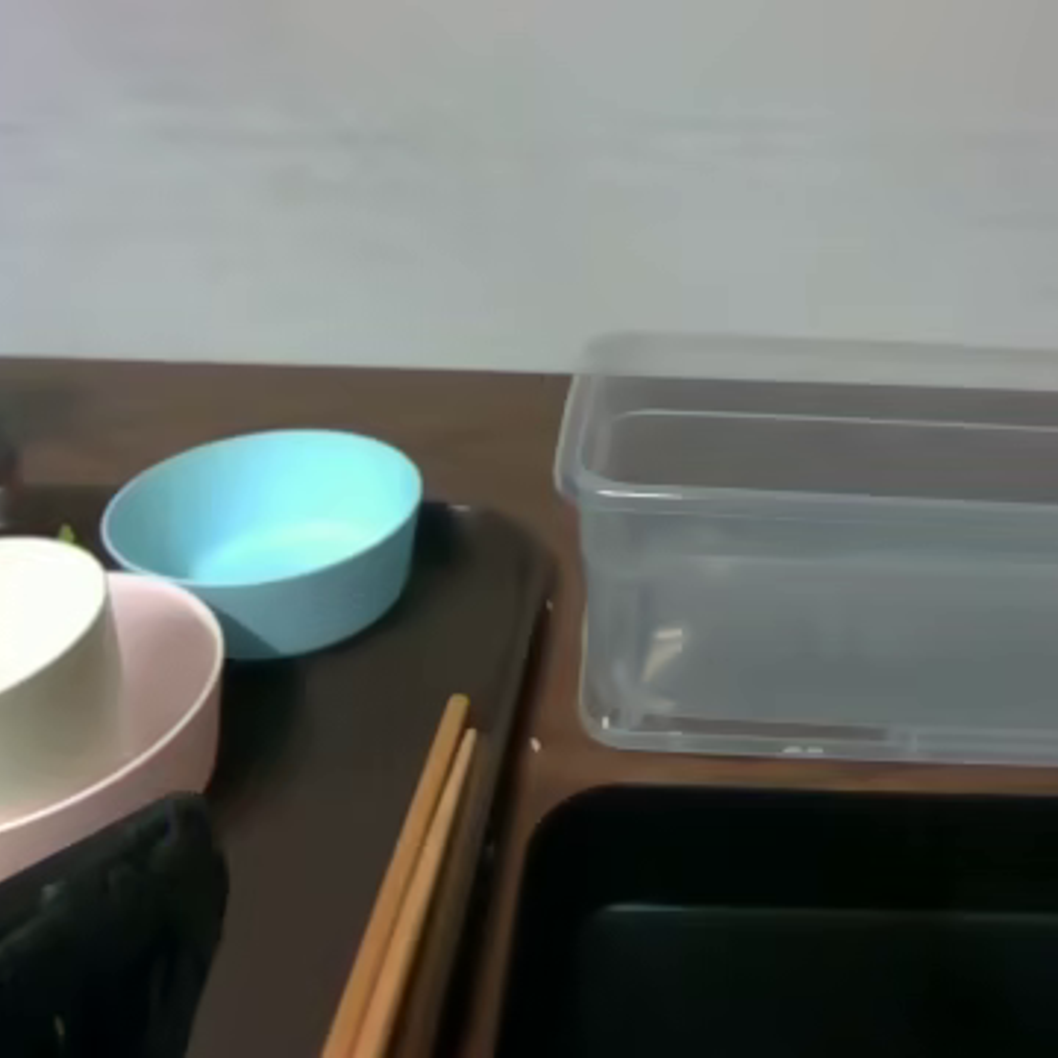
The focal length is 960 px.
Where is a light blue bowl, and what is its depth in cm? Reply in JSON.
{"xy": [265, 518], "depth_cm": 42.9}
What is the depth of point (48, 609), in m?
0.267
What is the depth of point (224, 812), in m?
0.307
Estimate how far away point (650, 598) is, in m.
0.333
